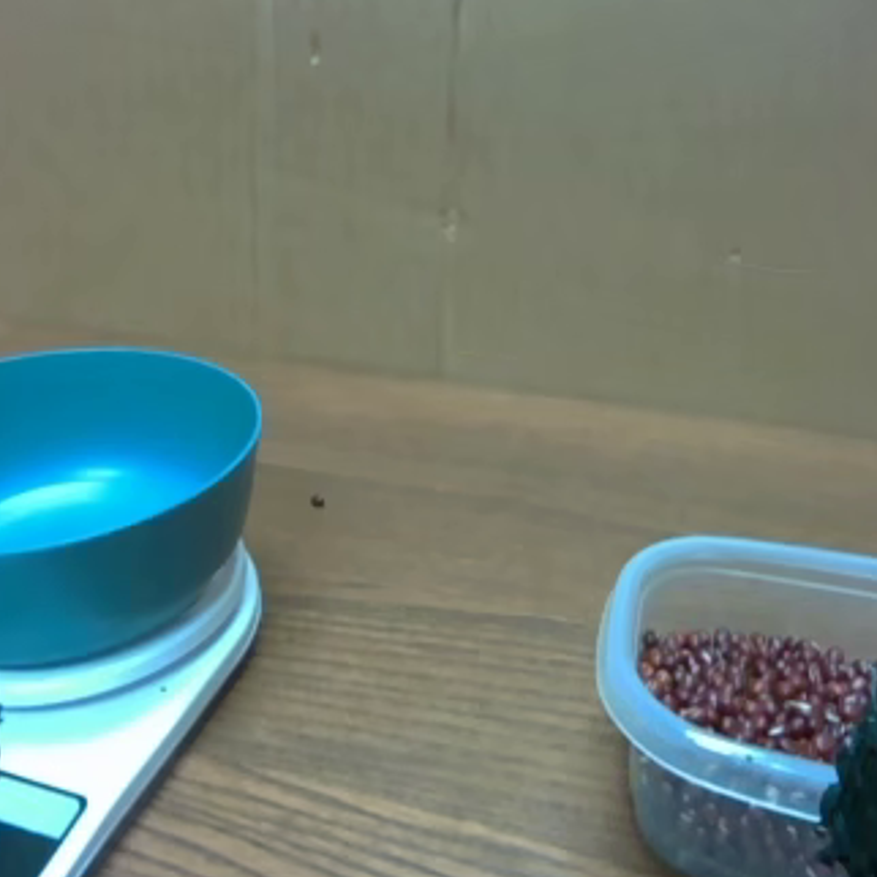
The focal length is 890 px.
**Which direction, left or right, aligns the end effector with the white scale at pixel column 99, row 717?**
left

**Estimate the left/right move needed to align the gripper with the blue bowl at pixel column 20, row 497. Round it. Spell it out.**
left: nineteen centimetres

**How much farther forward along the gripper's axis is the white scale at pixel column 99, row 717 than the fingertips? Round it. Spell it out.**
sixteen centimetres

